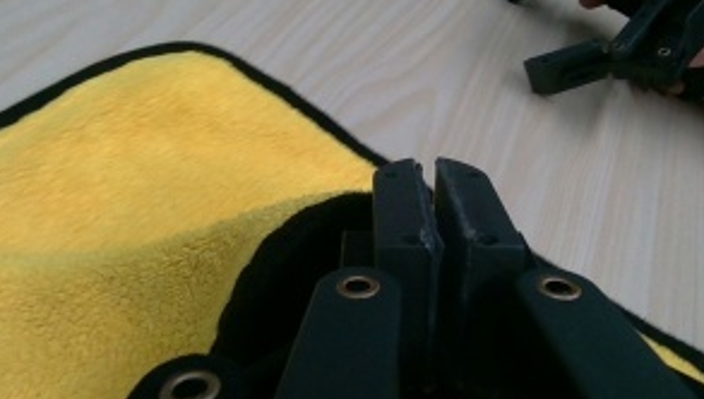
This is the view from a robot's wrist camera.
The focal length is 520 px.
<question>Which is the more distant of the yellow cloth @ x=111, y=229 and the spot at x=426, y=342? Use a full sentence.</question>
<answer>Between the yellow cloth @ x=111, y=229 and the spot at x=426, y=342, the more distant from the lens is the yellow cloth @ x=111, y=229.</answer>
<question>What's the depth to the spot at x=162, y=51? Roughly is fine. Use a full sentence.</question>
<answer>From the viewpoint of this photo, the spot at x=162, y=51 is 22 cm away.</answer>
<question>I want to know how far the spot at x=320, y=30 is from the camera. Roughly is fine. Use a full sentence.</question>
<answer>The spot at x=320, y=30 is at a depth of 27 cm.</answer>
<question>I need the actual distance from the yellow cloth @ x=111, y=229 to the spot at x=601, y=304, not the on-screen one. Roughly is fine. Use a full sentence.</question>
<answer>The 3D distance between the yellow cloth @ x=111, y=229 and the spot at x=601, y=304 comes to 15 cm.</answer>
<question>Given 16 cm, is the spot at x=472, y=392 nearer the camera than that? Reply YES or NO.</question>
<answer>YES</answer>
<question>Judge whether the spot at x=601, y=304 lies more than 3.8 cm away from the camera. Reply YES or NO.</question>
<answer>YES</answer>
